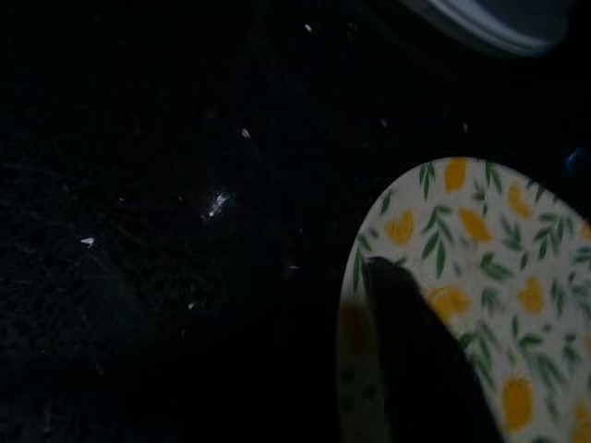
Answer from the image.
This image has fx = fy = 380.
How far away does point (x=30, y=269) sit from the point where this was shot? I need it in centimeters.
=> 9.8 cm
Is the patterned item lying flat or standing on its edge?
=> The patterned item appears to be lying flat.
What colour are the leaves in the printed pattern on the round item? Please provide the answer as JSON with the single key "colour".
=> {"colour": "green"}
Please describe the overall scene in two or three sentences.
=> The photo shows a dimly lit, dark surface with small pale flecks scattered across it. A rounded, light-coloured item with a printed botanical pattern lies at the right, partly covered by a dark shape or shadow. Part of another pale object with a curved edge is visible at the top right.
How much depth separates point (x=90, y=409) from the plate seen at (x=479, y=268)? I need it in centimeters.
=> 6.6 cm
